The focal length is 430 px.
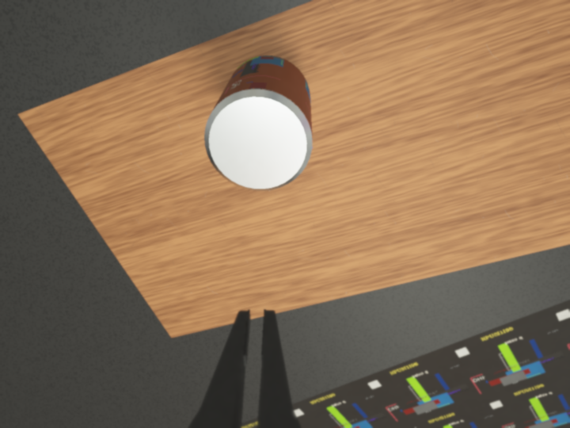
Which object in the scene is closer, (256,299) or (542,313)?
(256,299)

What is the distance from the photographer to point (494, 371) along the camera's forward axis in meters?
1.541

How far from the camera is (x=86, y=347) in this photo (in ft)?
1.862

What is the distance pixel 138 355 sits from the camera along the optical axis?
0.572m

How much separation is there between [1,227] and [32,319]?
0.139m

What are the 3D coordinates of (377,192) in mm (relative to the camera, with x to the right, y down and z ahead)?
(92, -21, 431)

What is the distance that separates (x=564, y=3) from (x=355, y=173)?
21.3 cm

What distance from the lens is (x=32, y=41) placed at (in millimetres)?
367

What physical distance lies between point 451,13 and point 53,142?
37.4cm

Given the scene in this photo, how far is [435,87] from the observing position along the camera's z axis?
37.5cm

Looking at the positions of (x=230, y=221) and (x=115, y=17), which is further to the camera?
(x=230, y=221)

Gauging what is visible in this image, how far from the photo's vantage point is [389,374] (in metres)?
1.570

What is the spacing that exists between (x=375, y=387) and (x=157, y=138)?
4.830 ft

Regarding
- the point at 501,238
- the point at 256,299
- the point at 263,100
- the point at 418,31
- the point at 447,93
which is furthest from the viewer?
the point at 256,299

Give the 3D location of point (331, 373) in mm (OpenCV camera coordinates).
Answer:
(62, 213, 577)

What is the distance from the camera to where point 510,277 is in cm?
48.1

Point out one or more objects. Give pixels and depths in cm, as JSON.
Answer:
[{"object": "can", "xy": [261, 125], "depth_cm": 28.4}]

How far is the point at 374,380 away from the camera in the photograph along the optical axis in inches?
62.57
